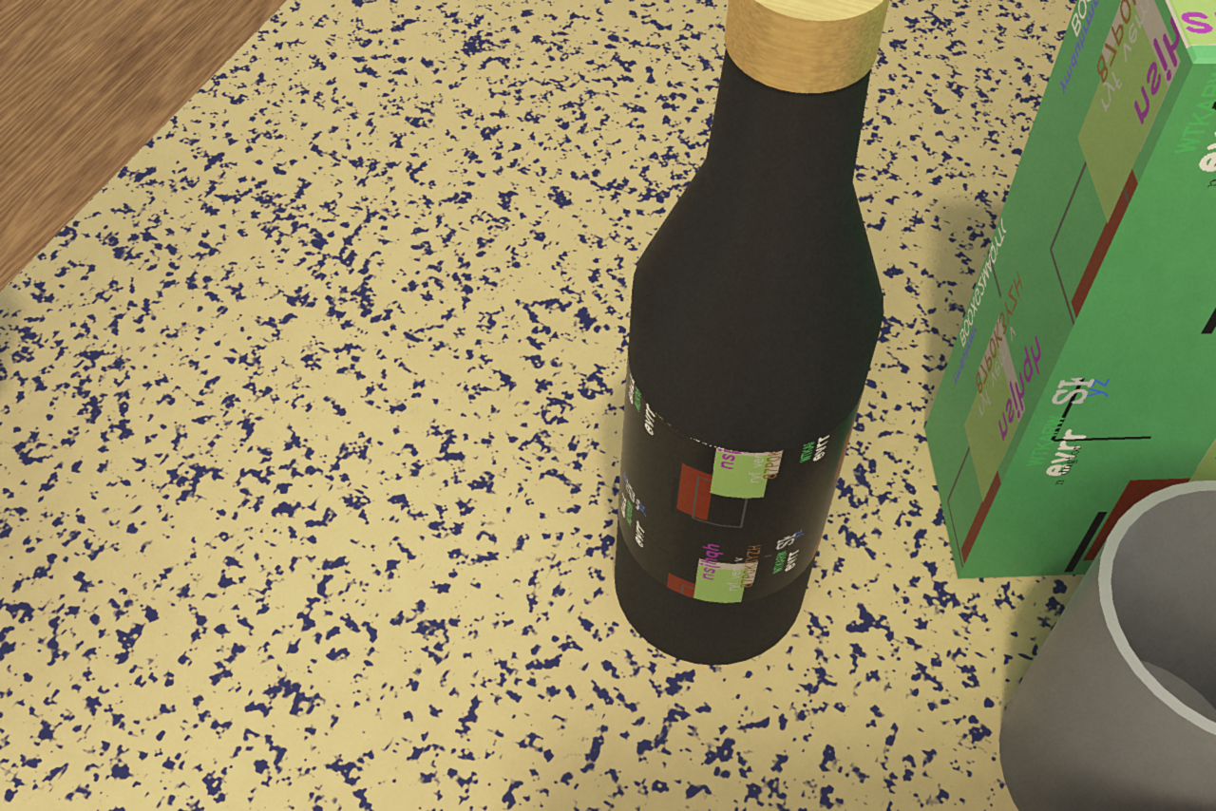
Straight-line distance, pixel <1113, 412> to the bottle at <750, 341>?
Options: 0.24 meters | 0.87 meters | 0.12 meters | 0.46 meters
0.12 meters
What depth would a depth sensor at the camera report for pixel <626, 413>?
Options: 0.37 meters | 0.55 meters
0.37 meters
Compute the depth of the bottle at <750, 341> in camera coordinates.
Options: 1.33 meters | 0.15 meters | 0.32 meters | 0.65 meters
0.32 meters
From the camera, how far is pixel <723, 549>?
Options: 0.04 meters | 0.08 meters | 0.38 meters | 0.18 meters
0.38 meters
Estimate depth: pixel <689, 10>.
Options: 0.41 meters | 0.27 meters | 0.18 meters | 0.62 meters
0.62 meters
